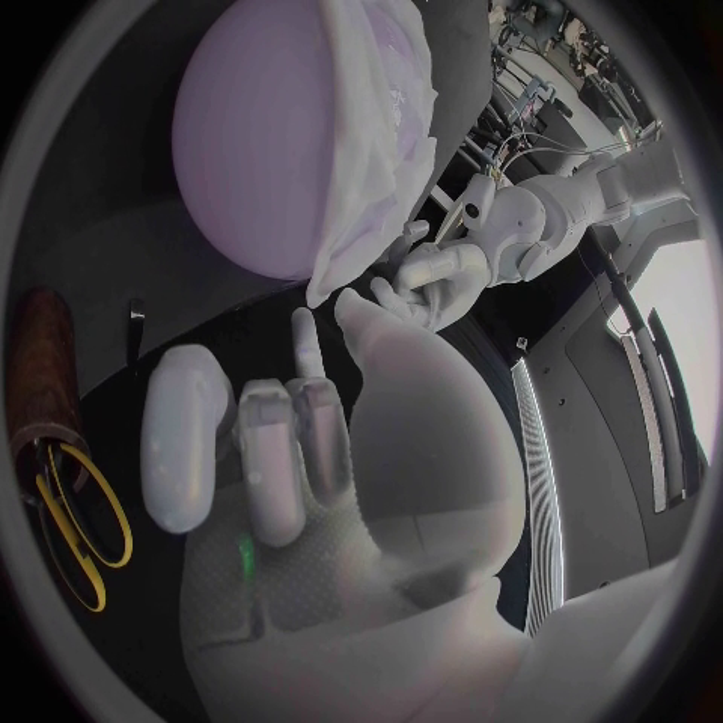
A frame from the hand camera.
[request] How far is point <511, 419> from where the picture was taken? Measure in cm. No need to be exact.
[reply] 144 cm.
